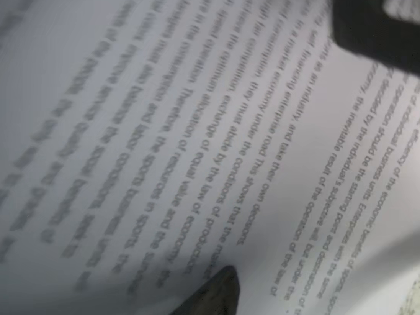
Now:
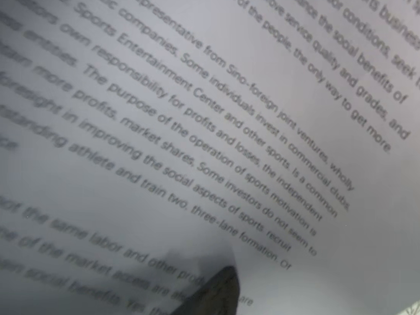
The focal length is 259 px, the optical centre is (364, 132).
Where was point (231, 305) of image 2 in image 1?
on the gripper
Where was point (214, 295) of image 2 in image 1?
on the gripper
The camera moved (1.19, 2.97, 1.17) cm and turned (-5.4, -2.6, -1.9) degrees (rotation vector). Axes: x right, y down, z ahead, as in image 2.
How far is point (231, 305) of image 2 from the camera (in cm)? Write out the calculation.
Same point in image 1: it moves with the camera, so can't triangulate
Estimated depth ≈ 8.9 cm
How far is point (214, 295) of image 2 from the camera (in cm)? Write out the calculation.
Same point in image 1: it moves with the camera, so can't triangulate
Estimated depth ≈ 8.0 cm
